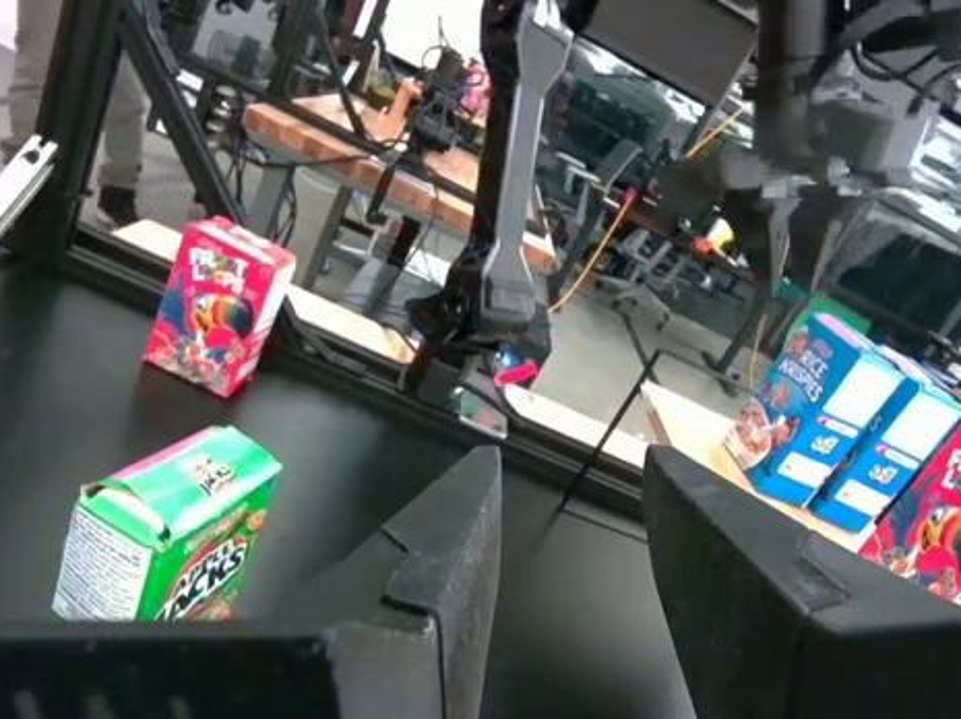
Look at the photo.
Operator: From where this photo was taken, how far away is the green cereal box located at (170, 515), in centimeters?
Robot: 24.4 cm
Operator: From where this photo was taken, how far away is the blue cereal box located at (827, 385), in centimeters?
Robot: 45.9 cm
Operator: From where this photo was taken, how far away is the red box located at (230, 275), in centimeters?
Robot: 49.4 cm
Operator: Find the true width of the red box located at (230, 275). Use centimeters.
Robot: 7.8 cm
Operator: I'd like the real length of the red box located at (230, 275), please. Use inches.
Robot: 5.0 in
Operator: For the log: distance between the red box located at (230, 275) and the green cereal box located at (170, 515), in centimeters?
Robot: 29.1 cm
